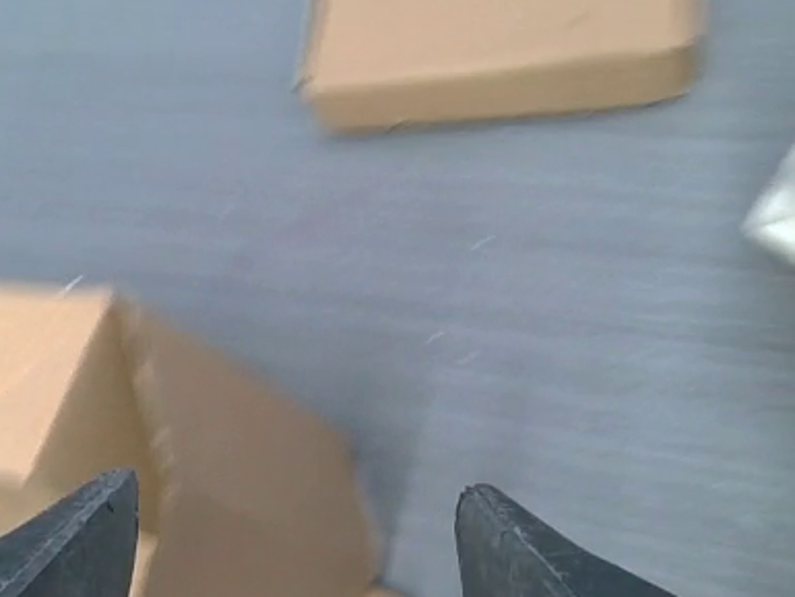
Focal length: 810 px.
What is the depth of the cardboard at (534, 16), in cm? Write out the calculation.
Actual size ≈ 19.9 cm
Edges: (312, 16), (701, 16)
Size in pixels = 701 − 312 = 389 px
Depth = focal length × actual size / size in pixels = 810 × 19.9 / 389 = 41.4 cm
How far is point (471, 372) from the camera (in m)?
0.395
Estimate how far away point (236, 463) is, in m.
0.275
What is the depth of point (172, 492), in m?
0.237
